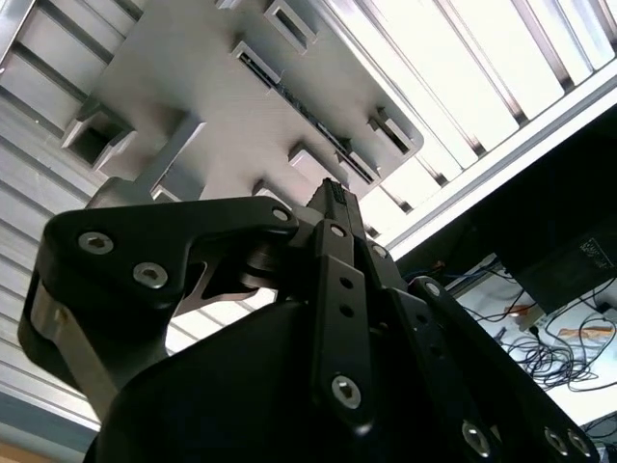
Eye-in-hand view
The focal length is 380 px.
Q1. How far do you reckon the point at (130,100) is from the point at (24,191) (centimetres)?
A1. 14.1

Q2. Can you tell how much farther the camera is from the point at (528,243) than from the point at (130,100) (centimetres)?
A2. 78.2

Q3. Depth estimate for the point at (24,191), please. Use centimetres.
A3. 33.8

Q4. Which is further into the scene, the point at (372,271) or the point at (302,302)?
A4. point at (372,271)

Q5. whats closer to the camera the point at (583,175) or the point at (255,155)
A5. point at (255,155)

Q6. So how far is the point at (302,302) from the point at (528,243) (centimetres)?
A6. 116.7

